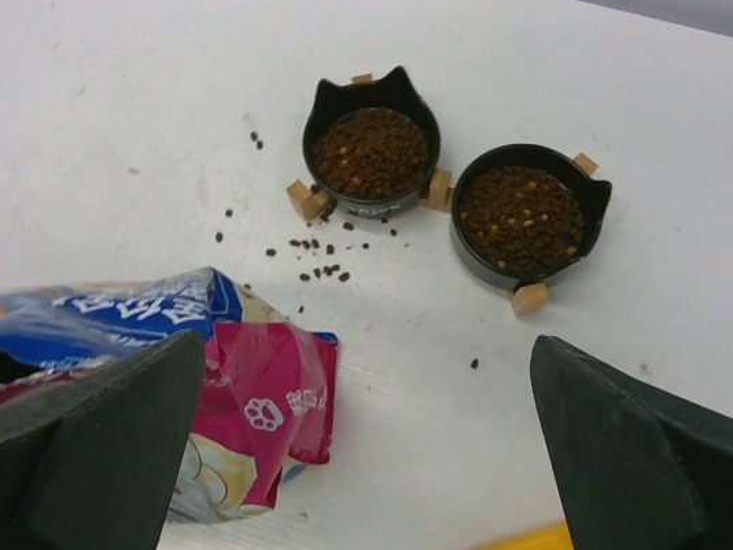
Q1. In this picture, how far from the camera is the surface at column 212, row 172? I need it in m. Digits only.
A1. 0.548

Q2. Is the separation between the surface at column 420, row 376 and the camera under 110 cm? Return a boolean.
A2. True

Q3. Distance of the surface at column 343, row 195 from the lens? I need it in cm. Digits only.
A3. 47.0

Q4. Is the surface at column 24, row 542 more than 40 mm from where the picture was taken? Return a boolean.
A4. True

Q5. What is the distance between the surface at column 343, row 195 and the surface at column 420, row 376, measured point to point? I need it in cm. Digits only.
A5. 17.1

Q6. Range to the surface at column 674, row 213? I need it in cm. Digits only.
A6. 49.9

